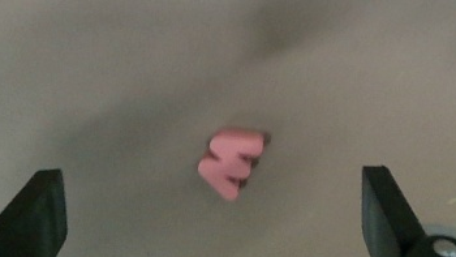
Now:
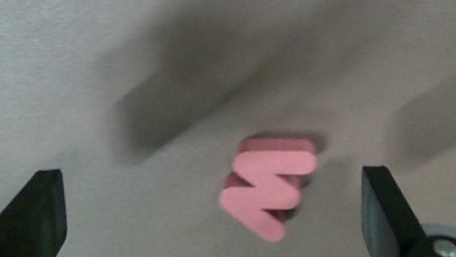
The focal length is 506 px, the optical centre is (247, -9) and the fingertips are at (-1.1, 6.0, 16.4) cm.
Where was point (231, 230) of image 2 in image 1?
[203, 190]
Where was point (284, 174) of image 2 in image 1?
[243, 154]
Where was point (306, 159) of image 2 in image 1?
[259, 145]
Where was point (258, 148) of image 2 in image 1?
[228, 134]
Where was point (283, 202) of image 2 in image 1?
[240, 173]
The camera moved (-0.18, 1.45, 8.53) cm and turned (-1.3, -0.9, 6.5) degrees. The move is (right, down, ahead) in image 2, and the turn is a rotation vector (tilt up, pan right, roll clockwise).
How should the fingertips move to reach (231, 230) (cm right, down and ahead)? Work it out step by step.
Same point in image 1: (203, 190)
Lens distortion: small
Without the rotation = (203, 190) rotated by (1.3, 0.9, -6.5) degrees = (233, 180)
Disparity in y = 180 - 230 = -50 px
Pixels from centre = 180 - (-9) = 189 px
Depth = (focal length · move down - pixels from centre · move ahead) / disparity = (506 · 1.45 - 189 · 8.53) / (-50) = (733.7 - 1612.17) / (-50) = -878.47 / (-50) = 17.6 cm
Right of the camera = (x - centre x) · depth / focal length = (231 - 247) · 17.6 / 506 = -0.6 cm
Down from the camera = (y - centre y) · depth / focal length = (230 - (-9)) · 17.6 / 506 = 8.3 cm
From the fingertips = (right, down, depth) - fingertips = (-0.6, 8.3, 17.6) - (-1.1, 6.0, 16.4) = (0.5, 2.3, 1.2) cm
Between the fingers? no
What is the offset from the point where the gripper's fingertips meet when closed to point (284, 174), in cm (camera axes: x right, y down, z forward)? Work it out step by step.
Same point in image 1: (243, 154)
Lens distortion: small
Without the rotation = (243, 154) rotated by (1.3, 0.9, -6.5) degrees = (269, 140)
Disparity in y = 140 - 174 = -34 px
Pixels from centre = 140 - (-9) = 149 px
Depth = (focal length · move down - pixels from centre · move ahead) / disparity = (506 · 1.45 - 149 · 8.53) / (-34) = (733.7 - 1270.97) / (-34) = -537.27 / (-34) = 15.8 cm
Right of the camera = (x - centre x) · depth / focal length = (284 - 247) · 15.8 / 506 = 1.2 cm
Down from the camera = (y - centre y) · depth / focal length = (174 - (-9)) · 15.8 / 506 = 5.7 cm
From the fingertips = (right, down, depth) - fingertips = (1.2, 5.7, 15.8) - (-1.1, 6.0, 16.4) = (2.3, -0.3, -0.6) cm
Between the fingers? maybe
